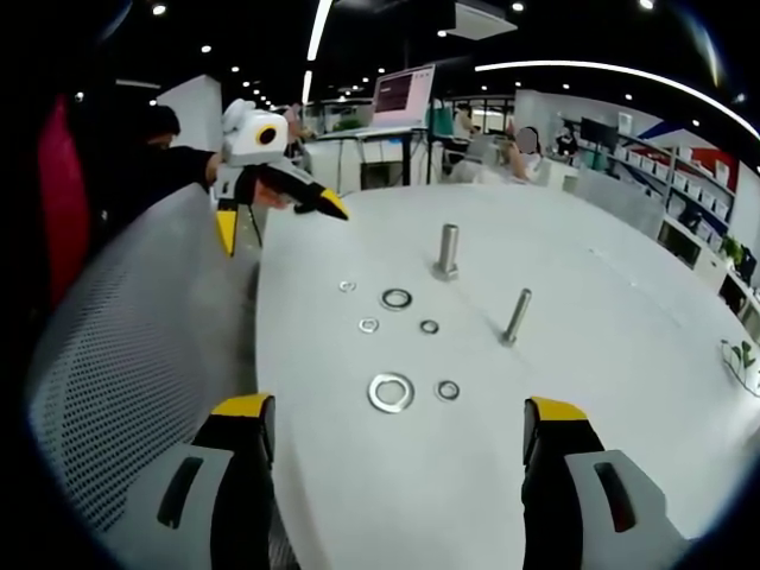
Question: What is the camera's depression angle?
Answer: 36°.

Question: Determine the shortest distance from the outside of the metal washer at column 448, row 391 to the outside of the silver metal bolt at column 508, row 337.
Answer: 3in.

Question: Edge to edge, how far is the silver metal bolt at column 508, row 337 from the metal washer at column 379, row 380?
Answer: 4in.

